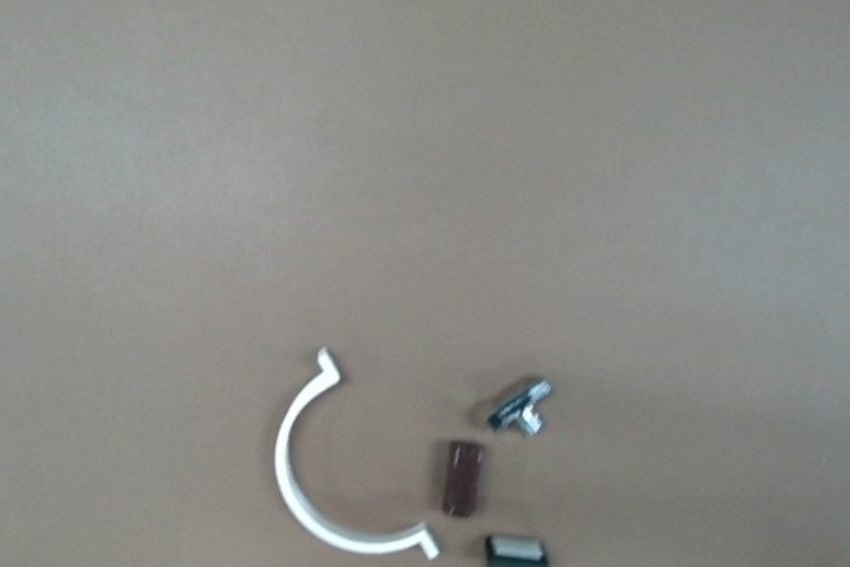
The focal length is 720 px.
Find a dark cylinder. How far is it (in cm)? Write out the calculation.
Location: (464, 458)
Opposite edges: (458, 515), (467, 441)
Apparent span = √((467 − 458)² + (515 − 441)²) = 75 px
True span ≈ 6.2 cm
Depth = focal length × true span ÷ apparent span = 720 × 6.2 ÷ 75 = 59.5 cm
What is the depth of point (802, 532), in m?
0.622
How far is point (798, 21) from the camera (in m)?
0.563
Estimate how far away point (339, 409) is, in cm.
61.9
